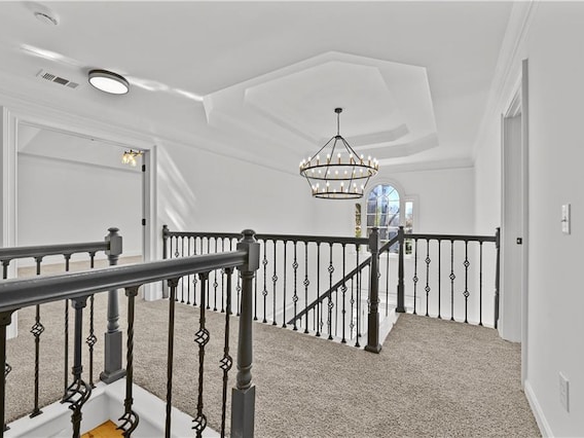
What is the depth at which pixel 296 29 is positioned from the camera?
2307 millimetres

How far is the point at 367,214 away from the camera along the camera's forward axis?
7373 mm

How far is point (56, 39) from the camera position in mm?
2425

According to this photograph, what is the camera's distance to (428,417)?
1.69 metres

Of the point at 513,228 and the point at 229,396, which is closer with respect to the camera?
the point at 229,396

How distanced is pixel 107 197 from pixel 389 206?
277 inches

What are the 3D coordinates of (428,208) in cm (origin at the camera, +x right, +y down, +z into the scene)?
(290, -23, 655)

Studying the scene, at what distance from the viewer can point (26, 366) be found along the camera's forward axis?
229 centimetres

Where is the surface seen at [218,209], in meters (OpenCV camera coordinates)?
(-1.18, -0.16, 5.03)

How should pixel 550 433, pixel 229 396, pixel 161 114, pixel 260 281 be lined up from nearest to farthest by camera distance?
pixel 550 433, pixel 229 396, pixel 161 114, pixel 260 281

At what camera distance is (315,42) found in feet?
8.12

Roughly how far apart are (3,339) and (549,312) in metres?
2.10

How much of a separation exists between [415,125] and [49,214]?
7747 mm

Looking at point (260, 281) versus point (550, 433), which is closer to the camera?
point (550, 433)

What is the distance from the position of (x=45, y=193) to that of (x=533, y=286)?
8.63m

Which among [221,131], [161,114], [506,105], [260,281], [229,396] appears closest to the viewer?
[229,396]

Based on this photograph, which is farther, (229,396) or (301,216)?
(301,216)

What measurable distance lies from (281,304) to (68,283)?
228 inches

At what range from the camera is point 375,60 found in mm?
2766

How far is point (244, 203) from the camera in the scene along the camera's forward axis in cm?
557

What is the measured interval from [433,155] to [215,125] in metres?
4.04

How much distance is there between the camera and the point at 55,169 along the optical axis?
7131 mm

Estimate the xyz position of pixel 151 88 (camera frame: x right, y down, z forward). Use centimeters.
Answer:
(-150, -139, 337)
